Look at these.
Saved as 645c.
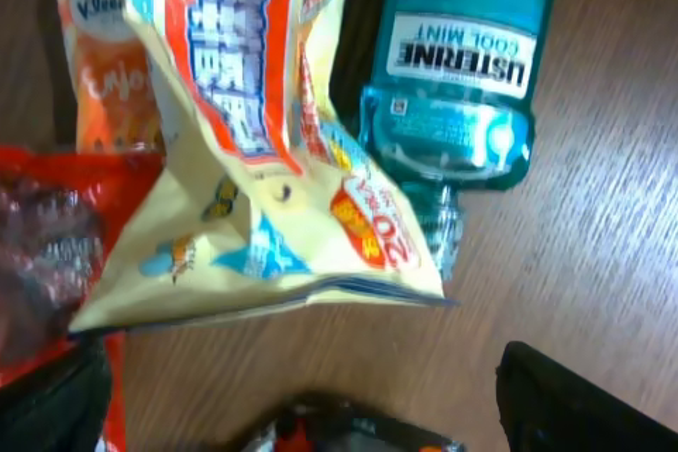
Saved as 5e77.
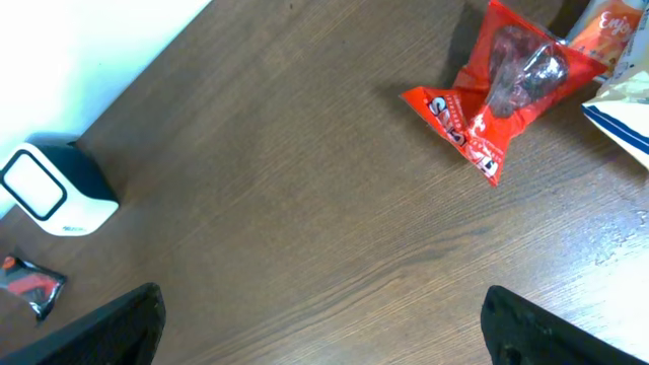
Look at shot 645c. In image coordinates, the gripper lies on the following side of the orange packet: right.
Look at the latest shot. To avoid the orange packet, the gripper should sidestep left.
